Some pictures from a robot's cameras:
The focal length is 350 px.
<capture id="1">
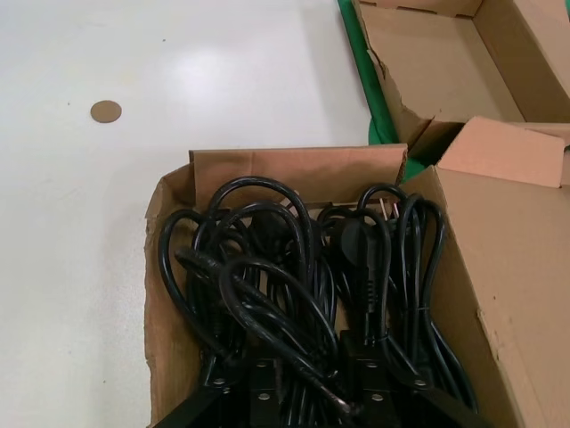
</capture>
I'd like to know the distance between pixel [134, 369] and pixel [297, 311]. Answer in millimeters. 122 mm
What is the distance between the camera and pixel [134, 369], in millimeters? 233 mm
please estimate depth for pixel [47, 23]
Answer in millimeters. 348 mm
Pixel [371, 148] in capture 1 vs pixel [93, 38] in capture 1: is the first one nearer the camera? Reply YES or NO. YES
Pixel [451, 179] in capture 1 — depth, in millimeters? 296 mm
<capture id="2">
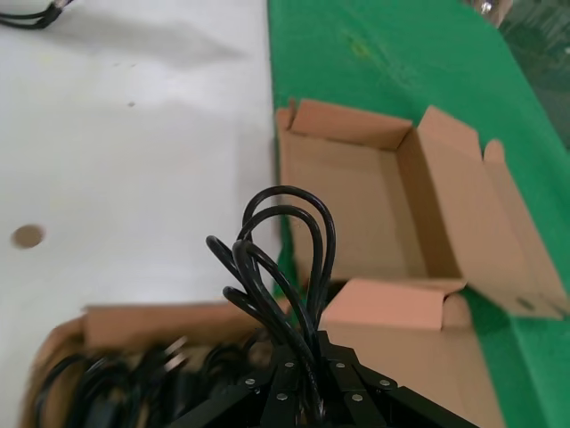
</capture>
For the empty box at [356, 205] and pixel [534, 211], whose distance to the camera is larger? pixel [534, 211]
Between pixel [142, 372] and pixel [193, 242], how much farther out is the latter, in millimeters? 98 mm
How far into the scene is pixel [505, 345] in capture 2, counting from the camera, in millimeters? 409 mm
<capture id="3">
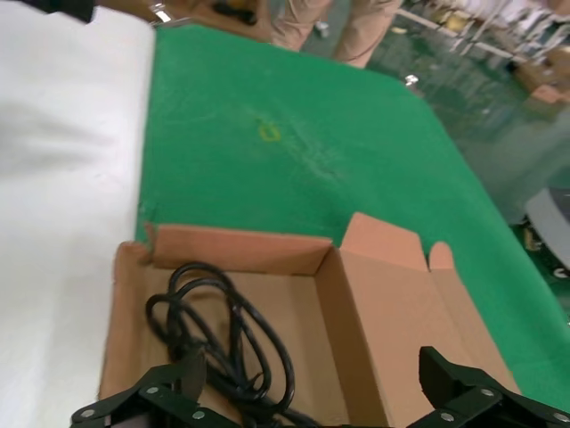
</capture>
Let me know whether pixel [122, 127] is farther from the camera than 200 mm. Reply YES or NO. YES
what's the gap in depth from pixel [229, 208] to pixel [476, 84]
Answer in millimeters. 3209 mm
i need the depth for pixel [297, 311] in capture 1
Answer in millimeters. 205 mm
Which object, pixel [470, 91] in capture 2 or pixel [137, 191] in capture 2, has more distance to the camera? pixel [470, 91] in capture 2
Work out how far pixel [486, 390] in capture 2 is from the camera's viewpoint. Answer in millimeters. 387 mm
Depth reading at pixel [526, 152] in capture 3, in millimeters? 2985 mm
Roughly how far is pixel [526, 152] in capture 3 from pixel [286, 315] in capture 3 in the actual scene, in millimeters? 3416 mm
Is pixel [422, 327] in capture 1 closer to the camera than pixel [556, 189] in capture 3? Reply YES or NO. YES
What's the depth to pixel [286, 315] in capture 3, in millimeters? 351 mm
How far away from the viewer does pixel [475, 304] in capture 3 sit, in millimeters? 461 mm
